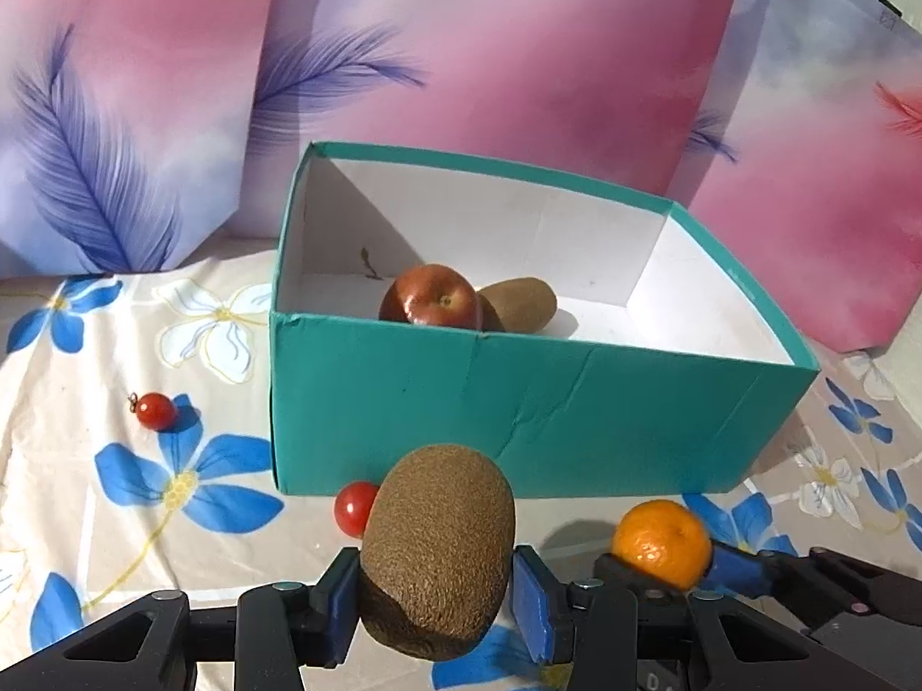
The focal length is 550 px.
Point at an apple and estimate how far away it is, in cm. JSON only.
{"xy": [430, 294], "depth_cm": 31.5}
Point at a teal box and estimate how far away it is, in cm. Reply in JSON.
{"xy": [667, 367], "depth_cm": 22.7}
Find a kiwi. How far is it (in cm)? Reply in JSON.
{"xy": [438, 543], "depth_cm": 13.2}
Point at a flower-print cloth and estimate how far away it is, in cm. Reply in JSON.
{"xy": [13, 506], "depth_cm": 22.2}
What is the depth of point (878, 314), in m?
0.47
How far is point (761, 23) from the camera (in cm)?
36.4
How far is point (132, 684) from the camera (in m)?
0.06
